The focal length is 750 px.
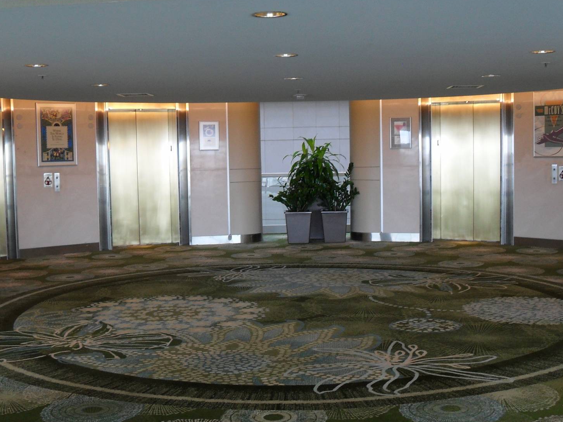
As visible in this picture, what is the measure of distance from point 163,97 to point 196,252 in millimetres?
2837

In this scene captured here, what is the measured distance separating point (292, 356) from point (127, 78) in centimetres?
424

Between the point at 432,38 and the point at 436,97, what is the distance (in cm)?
776

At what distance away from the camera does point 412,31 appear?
593 centimetres

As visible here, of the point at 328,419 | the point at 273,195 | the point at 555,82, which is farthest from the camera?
the point at 273,195

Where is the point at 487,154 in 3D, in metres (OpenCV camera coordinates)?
(3.75, -1.03, 13.72)

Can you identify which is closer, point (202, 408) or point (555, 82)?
point (202, 408)

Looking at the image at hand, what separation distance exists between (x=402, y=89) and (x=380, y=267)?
257 cm

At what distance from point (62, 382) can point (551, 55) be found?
551cm

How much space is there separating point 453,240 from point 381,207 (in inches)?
57.5

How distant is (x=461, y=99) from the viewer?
45.3ft

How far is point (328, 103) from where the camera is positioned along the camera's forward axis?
20.4 m

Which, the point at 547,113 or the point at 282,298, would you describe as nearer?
the point at 282,298

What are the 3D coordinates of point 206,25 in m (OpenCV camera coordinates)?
(-0.54, -1.34, 5.44)

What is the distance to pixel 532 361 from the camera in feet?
19.3

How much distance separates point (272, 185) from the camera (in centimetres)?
1775

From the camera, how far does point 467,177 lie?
1390 centimetres

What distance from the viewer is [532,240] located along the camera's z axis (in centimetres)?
1300

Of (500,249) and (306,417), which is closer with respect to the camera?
(306,417)

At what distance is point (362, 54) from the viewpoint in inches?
281

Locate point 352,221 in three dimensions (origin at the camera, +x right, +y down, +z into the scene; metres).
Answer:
(1.37, 0.20, 14.52)

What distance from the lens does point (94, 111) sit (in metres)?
13.3

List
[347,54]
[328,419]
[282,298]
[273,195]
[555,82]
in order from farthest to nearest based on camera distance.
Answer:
1. [273,195]
2. [555,82]
3. [282,298]
4. [347,54]
5. [328,419]
